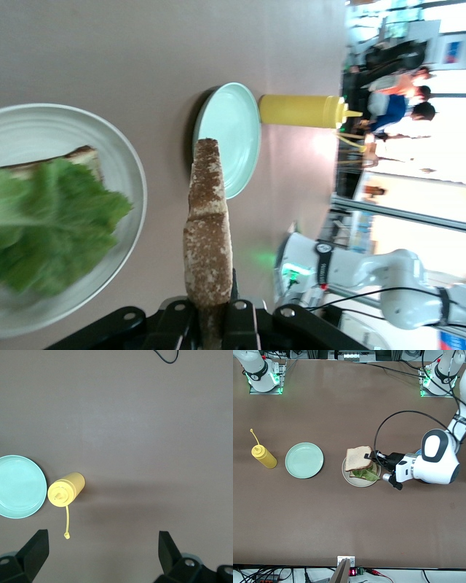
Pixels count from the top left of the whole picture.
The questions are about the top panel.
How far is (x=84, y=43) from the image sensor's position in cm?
27.7

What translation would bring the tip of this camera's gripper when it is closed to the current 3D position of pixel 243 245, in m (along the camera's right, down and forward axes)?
(0.029, 0.096, 0.492)

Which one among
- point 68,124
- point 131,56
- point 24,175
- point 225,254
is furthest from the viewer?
point 131,56

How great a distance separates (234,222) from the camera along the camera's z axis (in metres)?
0.600

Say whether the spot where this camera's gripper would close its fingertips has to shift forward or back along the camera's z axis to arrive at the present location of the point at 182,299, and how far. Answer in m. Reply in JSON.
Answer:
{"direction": "back", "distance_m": 0.038}

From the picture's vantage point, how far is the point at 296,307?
113mm

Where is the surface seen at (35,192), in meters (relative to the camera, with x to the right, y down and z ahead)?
(-0.163, 0.012, 0.229)

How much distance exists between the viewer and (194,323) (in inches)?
4.54

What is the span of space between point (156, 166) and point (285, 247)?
67.3cm

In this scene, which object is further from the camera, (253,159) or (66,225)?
(253,159)

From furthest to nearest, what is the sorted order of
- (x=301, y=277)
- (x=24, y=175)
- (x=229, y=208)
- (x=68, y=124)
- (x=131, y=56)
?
1. (x=301, y=277)
2. (x=229, y=208)
3. (x=131, y=56)
4. (x=68, y=124)
5. (x=24, y=175)

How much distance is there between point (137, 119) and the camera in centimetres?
34.6

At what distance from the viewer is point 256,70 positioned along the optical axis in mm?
587

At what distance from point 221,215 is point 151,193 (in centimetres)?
27.5

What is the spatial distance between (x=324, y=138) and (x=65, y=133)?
107.8 centimetres

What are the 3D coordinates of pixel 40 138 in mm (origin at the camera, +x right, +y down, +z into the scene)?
(-176, -35, 253)

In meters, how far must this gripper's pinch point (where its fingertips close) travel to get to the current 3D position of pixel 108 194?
0.179

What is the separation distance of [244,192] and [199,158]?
461 millimetres

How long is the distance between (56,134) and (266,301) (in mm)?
766

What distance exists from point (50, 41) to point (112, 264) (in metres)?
0.233

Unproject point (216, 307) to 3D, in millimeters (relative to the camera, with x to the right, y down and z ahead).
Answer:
(-8, 54, 117)

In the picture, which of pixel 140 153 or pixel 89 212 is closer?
pixel 89 212

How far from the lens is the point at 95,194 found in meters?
0.281

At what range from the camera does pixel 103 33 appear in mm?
292

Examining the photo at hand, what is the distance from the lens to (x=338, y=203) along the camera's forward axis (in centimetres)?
154.2

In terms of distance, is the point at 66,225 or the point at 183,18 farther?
the point at 183,18

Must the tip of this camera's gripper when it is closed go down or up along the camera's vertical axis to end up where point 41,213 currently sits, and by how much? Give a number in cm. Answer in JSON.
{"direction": "up", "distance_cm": 3.3}
